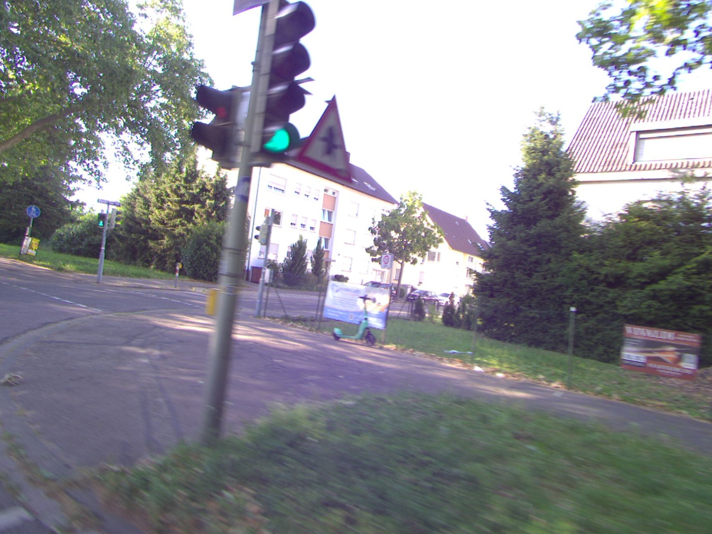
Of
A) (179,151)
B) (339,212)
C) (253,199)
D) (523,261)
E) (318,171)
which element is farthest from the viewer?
(339,212)

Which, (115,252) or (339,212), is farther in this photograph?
(339,212)

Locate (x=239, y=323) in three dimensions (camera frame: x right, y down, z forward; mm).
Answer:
(-911, 428, 3444)

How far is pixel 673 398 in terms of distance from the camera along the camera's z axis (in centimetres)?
936

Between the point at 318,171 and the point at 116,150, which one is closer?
the point at 318,171

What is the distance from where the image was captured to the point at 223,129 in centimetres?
343

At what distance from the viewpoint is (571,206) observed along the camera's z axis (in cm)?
1613

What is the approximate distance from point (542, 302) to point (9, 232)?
56203 mm

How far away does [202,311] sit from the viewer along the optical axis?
46.1 ft

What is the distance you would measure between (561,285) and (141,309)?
13671 mm

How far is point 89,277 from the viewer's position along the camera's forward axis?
20989 mm

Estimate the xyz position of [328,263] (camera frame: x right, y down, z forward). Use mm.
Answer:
(-2740, -300, 43984)

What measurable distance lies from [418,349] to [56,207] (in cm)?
5493

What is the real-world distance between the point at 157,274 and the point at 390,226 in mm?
17866

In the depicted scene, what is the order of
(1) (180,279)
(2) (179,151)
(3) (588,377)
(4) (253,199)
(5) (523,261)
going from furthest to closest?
1. (1) (180,279)
2. (2) (179,151)
3. (5) (523,261)
4. (3) (588,377)
5. (4) (253,199)

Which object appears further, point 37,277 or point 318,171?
point 37,277

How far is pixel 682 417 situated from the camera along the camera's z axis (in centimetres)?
759

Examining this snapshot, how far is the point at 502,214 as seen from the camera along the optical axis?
58.3 ft

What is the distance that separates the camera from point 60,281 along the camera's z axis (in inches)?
717

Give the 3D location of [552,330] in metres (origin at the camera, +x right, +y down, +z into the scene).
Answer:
(7.19, 2.25, 15.84)

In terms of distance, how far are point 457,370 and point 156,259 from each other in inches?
1165

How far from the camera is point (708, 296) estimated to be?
12478 millimetres

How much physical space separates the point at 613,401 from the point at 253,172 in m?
8.13
